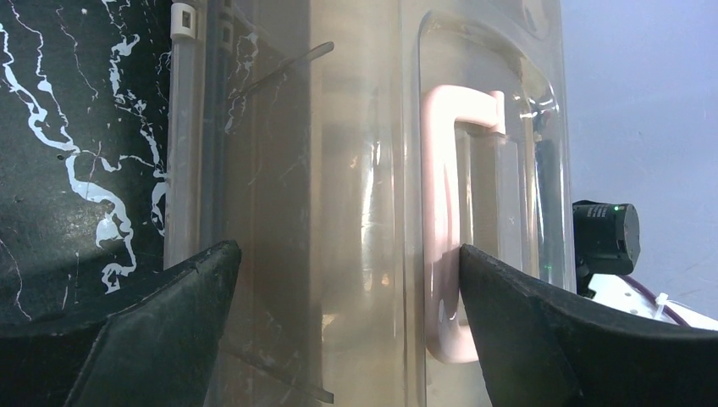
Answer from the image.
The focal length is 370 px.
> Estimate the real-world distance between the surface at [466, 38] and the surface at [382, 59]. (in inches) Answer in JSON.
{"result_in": 2.5}
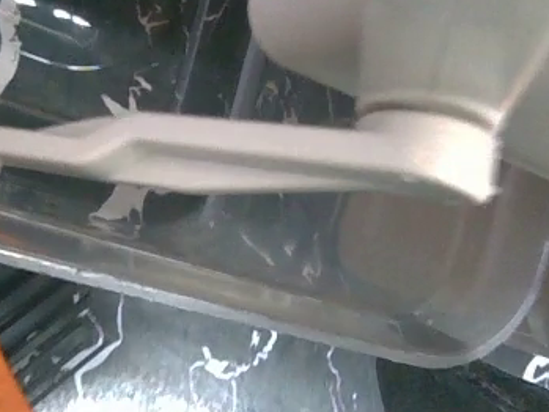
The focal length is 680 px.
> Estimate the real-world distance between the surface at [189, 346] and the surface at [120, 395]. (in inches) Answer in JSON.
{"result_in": 1.0}
